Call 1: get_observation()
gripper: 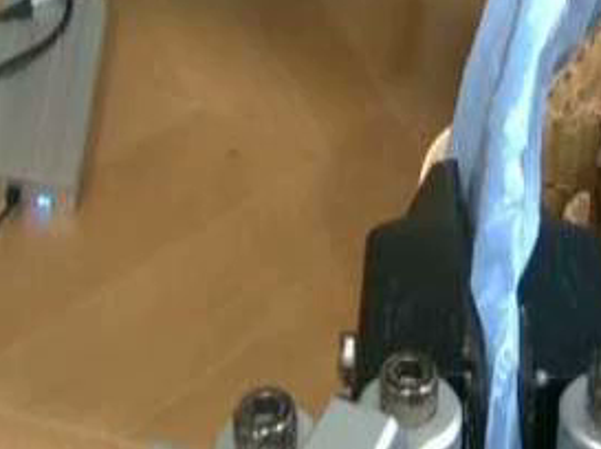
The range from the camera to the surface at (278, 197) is 108cm.
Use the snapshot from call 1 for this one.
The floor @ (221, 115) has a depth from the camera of 112cm.
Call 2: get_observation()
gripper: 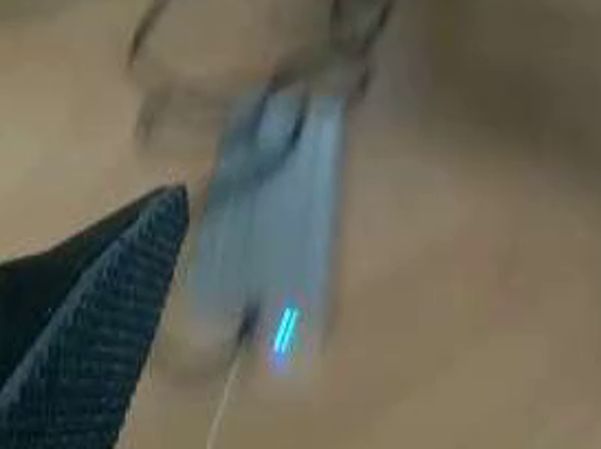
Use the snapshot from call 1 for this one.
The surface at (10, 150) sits 98cm from the camera.
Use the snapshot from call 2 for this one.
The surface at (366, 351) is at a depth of 72cm.
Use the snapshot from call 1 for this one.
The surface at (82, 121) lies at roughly 102cm from the camera.
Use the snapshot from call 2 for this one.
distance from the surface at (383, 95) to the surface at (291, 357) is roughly 38cm
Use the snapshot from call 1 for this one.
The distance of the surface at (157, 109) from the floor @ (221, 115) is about 9cm.
